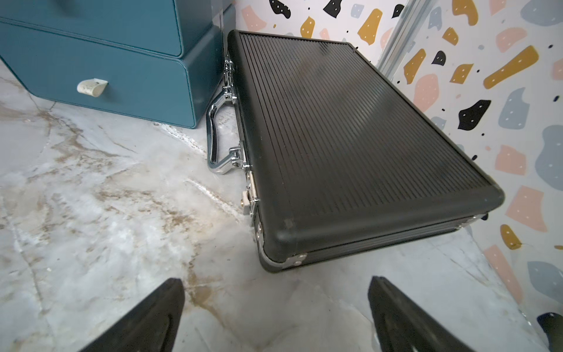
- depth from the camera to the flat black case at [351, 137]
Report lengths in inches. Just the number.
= 6.8
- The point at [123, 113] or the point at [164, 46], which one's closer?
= point at [164, 46]
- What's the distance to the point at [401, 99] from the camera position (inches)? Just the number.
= 9.2
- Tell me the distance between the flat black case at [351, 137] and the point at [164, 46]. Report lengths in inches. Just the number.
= 6.8
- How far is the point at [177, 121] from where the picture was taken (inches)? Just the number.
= 8.8
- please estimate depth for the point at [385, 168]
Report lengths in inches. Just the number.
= 6.1
